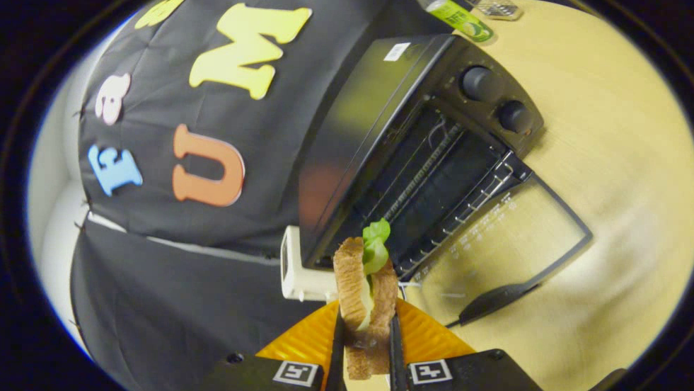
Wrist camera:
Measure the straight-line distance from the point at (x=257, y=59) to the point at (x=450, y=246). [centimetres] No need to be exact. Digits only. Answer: 71
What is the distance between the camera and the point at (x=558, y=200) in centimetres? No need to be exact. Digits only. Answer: 18
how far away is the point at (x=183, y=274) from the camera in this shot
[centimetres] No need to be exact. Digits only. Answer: 78
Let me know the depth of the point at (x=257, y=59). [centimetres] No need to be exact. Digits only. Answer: 50
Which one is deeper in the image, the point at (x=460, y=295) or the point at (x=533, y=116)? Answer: point at (x=460, y=295)
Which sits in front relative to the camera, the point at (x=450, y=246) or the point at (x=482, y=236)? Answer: point at (x=482, y=236)
